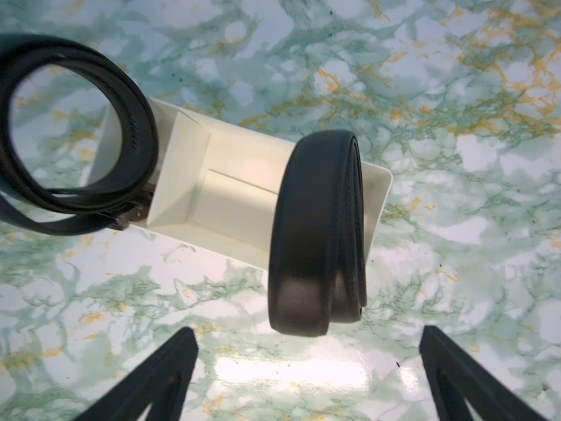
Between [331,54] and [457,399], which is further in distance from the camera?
[331,54]

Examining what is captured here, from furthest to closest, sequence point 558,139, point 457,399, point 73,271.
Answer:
point 73,271
point 558,139
point 457,399

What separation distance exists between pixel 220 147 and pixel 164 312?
205mm

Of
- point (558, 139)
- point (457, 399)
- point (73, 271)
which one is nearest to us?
point (457, 399)

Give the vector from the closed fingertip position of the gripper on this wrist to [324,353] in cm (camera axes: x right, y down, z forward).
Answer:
(4.4, 11.0, 18.4)

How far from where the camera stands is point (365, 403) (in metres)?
0.270

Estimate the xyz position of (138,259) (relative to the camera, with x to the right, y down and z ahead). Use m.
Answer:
(-0.178, 0.058, 0.318)

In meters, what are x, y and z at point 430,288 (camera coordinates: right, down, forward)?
(0.177, 0.086, 0.263)

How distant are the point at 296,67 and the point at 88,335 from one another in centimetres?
41.2

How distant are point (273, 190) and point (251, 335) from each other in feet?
0.549

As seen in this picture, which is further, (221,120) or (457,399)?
(221,120)

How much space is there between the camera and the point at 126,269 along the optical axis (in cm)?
32.0

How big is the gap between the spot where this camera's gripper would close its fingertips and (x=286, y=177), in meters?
0.075

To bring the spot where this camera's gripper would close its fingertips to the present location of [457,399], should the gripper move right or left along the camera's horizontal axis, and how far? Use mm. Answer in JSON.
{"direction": "right", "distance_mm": 47}

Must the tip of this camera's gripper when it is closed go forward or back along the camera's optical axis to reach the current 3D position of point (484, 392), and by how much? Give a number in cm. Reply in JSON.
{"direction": "back", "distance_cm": 3.8}

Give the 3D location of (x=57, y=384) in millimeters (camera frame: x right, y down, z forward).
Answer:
(-277, 202, 328)

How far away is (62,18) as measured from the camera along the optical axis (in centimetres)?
34.2

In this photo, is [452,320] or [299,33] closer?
[452,320]

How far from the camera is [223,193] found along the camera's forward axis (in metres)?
0.304

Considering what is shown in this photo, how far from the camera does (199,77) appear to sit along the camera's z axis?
12.35 inches

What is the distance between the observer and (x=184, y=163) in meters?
0.276

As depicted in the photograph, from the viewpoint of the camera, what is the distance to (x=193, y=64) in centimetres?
31.5

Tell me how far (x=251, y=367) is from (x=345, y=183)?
26.3cm

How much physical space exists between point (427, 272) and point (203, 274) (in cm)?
27.2

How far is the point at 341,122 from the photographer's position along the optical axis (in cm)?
28.8

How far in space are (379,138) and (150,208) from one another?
0.894 ft

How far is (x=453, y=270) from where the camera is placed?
26.0 cm
